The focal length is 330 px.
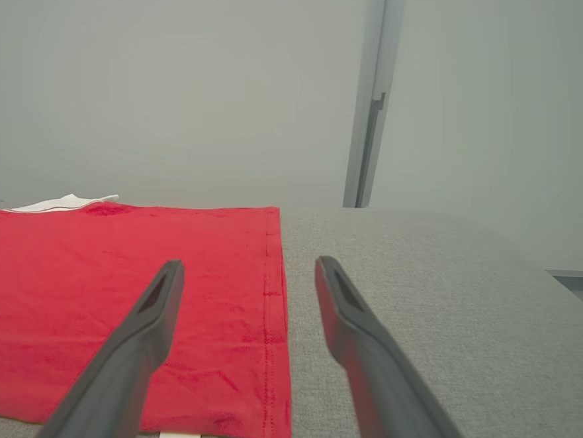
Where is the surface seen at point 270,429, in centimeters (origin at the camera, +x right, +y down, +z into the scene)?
(-1.2, 12.9, 19.1)

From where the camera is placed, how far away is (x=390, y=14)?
68.1 centimetres

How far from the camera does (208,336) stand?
24.6 cm

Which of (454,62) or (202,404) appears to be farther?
(454,62)

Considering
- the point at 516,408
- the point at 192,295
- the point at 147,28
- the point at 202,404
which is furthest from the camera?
the point at 147,28

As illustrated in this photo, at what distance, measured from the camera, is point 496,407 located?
228 millimetres

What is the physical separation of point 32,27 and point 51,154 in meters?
0.28

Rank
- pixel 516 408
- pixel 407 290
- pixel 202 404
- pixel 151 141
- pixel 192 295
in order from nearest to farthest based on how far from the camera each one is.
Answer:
1. pixel 202 404
2. pixel 516 408
3. pixel 192 295
4. pixel 407 290
5. pixel 151 141

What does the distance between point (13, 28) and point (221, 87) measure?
476 mm

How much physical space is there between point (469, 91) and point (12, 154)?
109.8cm

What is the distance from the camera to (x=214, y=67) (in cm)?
70.4

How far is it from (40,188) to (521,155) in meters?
1.20

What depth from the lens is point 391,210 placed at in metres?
0.52

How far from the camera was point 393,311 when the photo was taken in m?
0.30

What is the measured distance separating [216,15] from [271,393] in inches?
27.88

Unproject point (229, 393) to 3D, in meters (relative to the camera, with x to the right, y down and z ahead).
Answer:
(-0.041, 0.117, 0.207)

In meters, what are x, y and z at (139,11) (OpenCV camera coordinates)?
(-0.310, -0.426, 0.651)

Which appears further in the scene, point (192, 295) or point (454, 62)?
point (454, 62)

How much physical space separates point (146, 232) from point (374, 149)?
1.877ft

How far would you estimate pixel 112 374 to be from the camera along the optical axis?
0.06 metres

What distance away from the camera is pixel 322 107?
748mm

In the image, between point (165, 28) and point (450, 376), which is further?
point (165, 28)

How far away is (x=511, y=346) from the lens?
279 millimetres
